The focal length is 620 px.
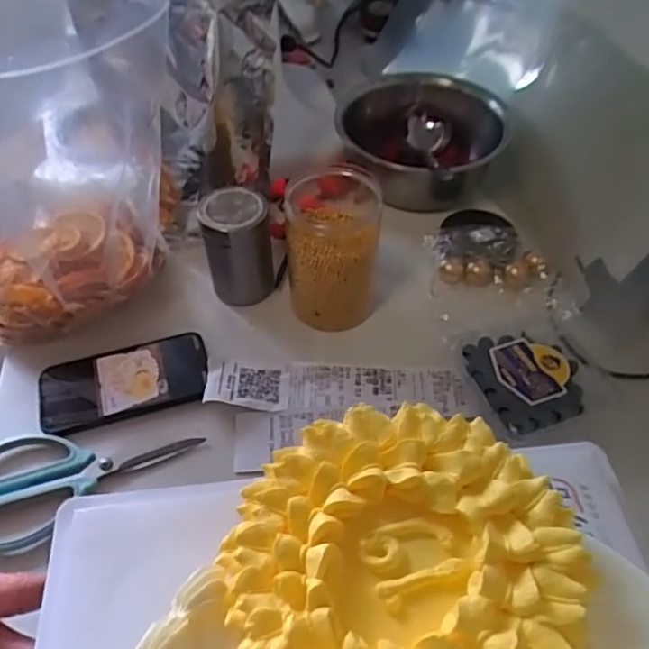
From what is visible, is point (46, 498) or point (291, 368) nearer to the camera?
point (46, 498)

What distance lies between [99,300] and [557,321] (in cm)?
43.3

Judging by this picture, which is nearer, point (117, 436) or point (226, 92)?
point (117, 436)

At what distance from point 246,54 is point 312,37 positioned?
0.498 meters

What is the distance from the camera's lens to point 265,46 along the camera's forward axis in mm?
587

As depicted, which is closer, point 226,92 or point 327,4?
point 226,92

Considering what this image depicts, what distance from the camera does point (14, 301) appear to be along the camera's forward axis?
54.6 centimetres

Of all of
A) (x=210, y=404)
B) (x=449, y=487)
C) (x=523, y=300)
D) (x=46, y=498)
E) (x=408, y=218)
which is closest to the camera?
(x=449, y=487)

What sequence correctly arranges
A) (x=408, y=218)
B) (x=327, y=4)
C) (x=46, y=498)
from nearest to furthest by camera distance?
1. (x=46, y=498)
2. (x=408, y=218)
3. (x=327, y=4)

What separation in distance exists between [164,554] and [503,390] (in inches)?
12.25

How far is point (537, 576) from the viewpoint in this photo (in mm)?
219

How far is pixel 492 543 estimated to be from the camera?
8.78 inches

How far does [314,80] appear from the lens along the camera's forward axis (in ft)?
2.978

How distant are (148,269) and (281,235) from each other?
15.3cm

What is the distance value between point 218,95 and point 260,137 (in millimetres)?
92

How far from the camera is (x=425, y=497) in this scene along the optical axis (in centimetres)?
24.0

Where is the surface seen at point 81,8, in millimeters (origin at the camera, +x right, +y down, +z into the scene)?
(-193, -251, 490)

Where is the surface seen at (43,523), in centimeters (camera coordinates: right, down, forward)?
(-21.6, 15.3, 47.5)

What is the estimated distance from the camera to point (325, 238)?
54.3 cm

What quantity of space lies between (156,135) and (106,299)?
0.155 metres

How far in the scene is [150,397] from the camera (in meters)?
0.545

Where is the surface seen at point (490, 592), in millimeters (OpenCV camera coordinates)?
(57, 93, 213)

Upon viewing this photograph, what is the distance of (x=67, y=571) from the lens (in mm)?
320
